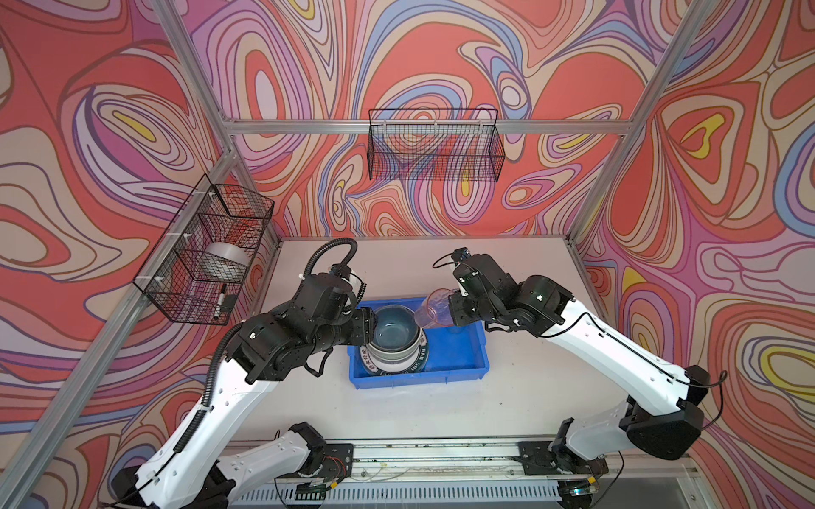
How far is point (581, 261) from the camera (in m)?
1.239
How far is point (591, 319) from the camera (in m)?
0.426
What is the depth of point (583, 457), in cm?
61.8
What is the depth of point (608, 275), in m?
1.068
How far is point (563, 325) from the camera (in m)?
0.437
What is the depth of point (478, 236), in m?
1.278
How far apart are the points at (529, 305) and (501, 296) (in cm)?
5.6
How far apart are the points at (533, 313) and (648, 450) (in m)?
0.269
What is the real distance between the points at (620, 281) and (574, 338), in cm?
72.5
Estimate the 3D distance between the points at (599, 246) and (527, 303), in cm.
85.8
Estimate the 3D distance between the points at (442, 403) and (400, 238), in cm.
66.4
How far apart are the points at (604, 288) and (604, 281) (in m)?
0.024
